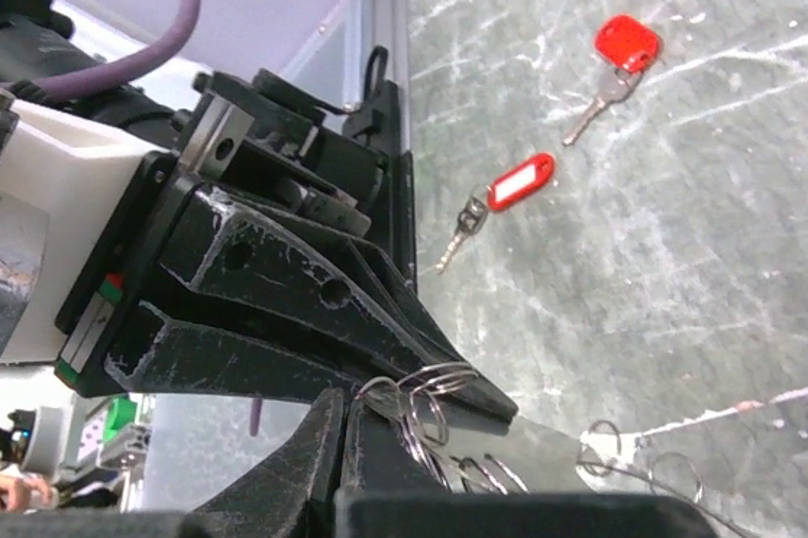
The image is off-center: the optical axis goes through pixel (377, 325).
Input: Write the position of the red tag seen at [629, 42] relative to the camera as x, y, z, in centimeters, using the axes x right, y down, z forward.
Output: (13.3, -15.0, 33.0)
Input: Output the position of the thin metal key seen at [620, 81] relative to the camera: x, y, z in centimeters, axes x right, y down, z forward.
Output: (12.9, -12.9, 33.1)
